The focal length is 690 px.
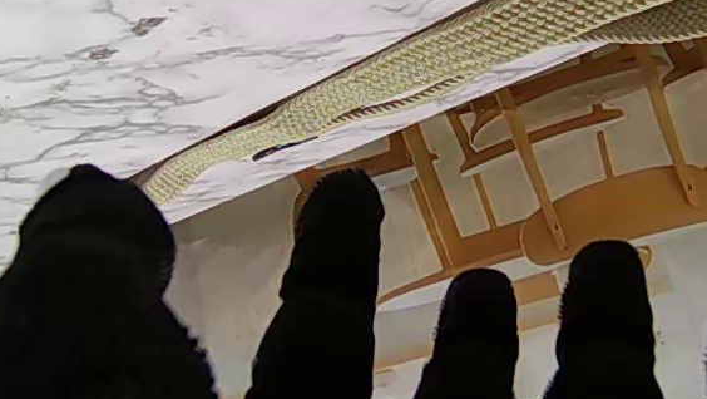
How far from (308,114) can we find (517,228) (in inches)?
12.06

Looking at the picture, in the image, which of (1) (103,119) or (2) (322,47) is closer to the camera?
(2) (322,47)

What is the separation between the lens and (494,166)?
0.63m

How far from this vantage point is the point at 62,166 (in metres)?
0.38

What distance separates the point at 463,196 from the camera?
63.7 centimetres

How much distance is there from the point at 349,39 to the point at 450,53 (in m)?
0.05

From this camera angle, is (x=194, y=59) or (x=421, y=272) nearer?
(x=194, y=59)

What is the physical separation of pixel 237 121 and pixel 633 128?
36.9cm

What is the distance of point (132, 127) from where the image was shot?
0.34 metres

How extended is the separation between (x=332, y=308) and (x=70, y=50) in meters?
0.16

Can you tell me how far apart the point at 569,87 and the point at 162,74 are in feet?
1.39

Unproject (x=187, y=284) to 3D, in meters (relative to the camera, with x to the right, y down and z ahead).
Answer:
(-0.175, 0.089, 0.768)

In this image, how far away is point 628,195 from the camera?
0.57 metres

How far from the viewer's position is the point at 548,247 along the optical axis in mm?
598

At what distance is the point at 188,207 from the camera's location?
0.59m

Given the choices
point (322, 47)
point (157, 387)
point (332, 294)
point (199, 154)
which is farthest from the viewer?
point (199, 154)

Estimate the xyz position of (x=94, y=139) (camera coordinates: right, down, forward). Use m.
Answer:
(-0.125, -0.030, 0.351)

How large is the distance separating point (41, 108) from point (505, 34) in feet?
0.64

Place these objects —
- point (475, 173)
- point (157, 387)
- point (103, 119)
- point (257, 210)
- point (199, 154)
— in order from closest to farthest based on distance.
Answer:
point (157, 387)
point (103, 119)
point (199, 154)
point (475, 173)
point (257, 210)

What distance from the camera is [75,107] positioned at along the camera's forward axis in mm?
297

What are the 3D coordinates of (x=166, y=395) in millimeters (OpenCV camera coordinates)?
(-17, 18, 66)

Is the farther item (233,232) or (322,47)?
(233,232)

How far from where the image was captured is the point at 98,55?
0.25 metres
